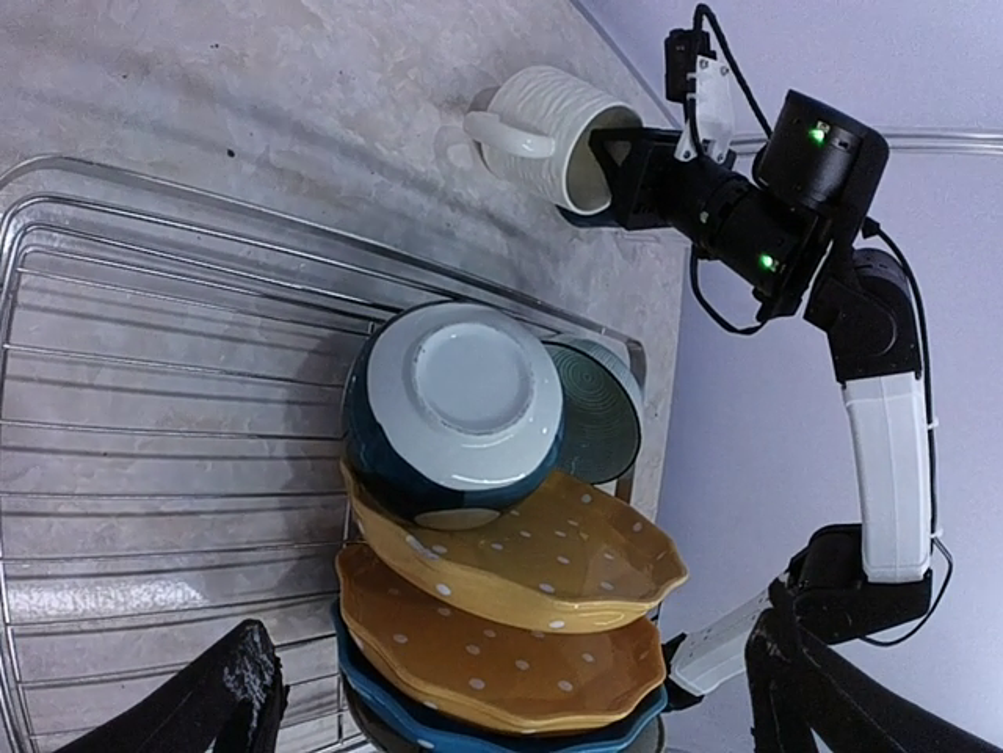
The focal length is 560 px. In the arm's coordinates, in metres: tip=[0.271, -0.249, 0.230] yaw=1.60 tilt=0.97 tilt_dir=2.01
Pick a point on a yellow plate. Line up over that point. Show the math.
Yellow plate: at (503, 678)
Spot straight below the gripper: (137, 458)
Error right in the picture ~ 0.090 m
Error up in the picture ~ -0.096 m
Picture right, in the arm's axes = (cos(yaw), sin(yaw)) = (cos(1.60), sin(1.60)) = (-0.029, 1.000)
Picture up, in the arm's axes = (-sin(yaw), cos(yaw)) = (-1.000, -0.029)
Move = error right * picture right + error up * picture up = 0.090 * (-0.029, 1.000) + (-0.096) * (-1.000, -0.029) = (0.093, 0.093) m
Goal = tip + move = (0.271, -0.249) + (0.093, 0.093) = (0.364, -0.156) m
Length of the move = sqrt(0.093**2 + 0.093**2) = 0.132 m
Lined up to begin with (within 0.02 m)? 0.132 >= 0.02, so no
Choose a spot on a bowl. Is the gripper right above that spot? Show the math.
Bowl: at (455, 399)
Spot straight below the gripper: (137, 458)
Error right in the picture ~ 0.104 m
Error up in the picture ~ 0.025 m
Picture right, in the arm's axes = (cos(yaw), sin(yaw)) = (cos(1.60), sin(1.60)) = (-0.029, 1.000)
Picture up, in the arm's axes = (-sin(yaw), cos(yaw)) = (-1.000, -0.029)
Move = error right * picture right + error up * picture up = 0.104 * (-0.029, 1.000) + 0.025 * (-1.000, -0.029) = (-0.028, 0.103) m
Goal = tip + move = (0.271, -0.249) + (-0.028, 0.103) = (0.243, -0.146) m
Length of the move = sqrt((-0.028)**2 + 0.103**2) = 0.107 m
Lined up (within 0.02 m)? 0.107 >= 0.02, so no
